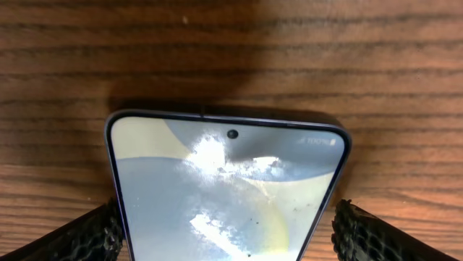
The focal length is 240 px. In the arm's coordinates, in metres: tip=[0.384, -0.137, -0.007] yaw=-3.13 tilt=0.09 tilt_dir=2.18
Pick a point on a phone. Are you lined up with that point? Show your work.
Phone: at (226, 178)
Going straight down, the gripper lands at: (229, 214)
Error right in the image ≈ -0.002 m
Error up in the image ≈ 0.021 m
Image right, in the arm's axes = (cos(yaw), sin(yaw)) = (cos(-3.13), sin(-3.13)) = (-1.000, -0.012)
Image up, in the arm's axes = (-sin(yaw), cos(yaw)) = (0.012, -1.000)
Move = error right * image right + error up * image up = -0.002 * (-1.000, -0.012) + 0.021 * (0.012, -1.000) = (0.002, -0.021) m
New position = tip + move = (0.384, -0.137) + (0.002, -0.021) = (0.386, -0.158) m
Length of the move = sqrt(0.002^2 + (-0.021)^2) = 0.021 m
Lined up (within 0.02 m)? 0.021 >= 0.02, so no
